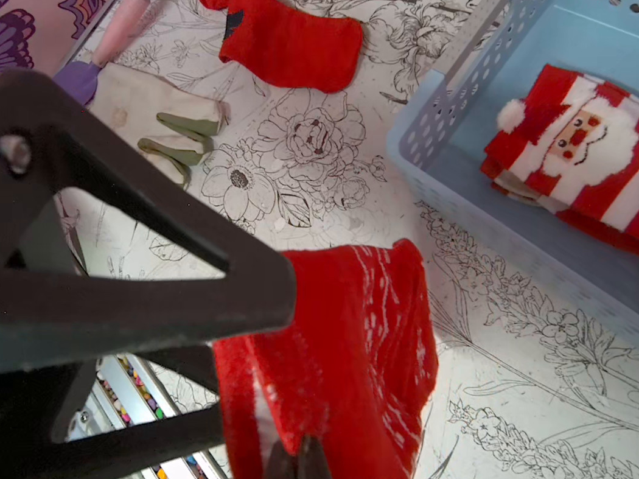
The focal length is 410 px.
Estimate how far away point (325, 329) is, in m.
0.113
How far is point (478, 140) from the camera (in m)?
0.338
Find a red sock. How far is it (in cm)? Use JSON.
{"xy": [299, 50], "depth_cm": 42.2}
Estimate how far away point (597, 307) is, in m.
0.244
